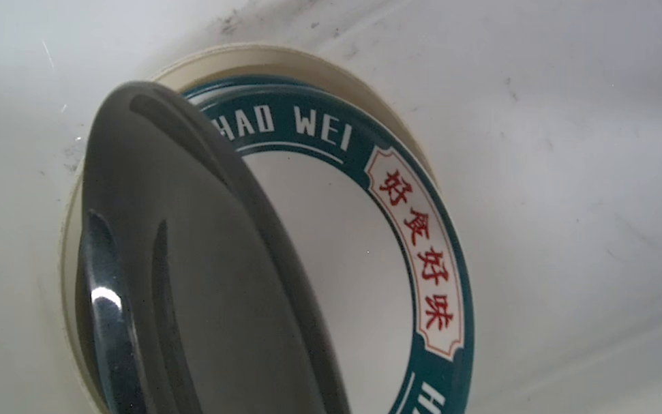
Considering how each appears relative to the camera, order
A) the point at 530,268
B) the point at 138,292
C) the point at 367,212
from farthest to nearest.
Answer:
the point at 530,268
the point at 367,212
the point at 138,292

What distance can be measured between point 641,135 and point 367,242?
0.460 ft

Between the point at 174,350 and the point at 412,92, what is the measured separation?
163mm

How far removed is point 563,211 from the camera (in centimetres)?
21.4

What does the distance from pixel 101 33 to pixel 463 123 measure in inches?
8.69

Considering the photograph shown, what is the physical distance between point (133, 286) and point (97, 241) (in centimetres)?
2.2

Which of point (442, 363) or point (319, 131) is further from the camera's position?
point (319, 131)

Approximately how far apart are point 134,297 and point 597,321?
0.646 feet

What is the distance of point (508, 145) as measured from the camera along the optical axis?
224mm

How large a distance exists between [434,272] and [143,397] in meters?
0.110

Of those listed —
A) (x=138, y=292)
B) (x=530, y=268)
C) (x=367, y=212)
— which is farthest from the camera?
(x=530, y=268)

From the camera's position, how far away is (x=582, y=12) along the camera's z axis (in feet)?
0.723

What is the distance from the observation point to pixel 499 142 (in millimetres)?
226

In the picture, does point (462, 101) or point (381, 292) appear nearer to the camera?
point (381, 292)

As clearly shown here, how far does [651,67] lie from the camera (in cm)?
20.9

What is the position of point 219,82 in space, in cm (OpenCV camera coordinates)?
(-5.0, -5.2, 20.9)

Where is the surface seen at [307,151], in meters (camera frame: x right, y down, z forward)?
(-0.009, -0.021, 0.190)

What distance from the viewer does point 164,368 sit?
0.157 m

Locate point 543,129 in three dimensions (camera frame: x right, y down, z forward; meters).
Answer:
(0.104, -0.035, 0.220)

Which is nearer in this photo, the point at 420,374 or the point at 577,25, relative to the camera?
the point at 420,374

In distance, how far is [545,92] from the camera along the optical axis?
0.727 feet

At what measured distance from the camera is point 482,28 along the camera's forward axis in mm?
234

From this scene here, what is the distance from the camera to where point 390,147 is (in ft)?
0.575
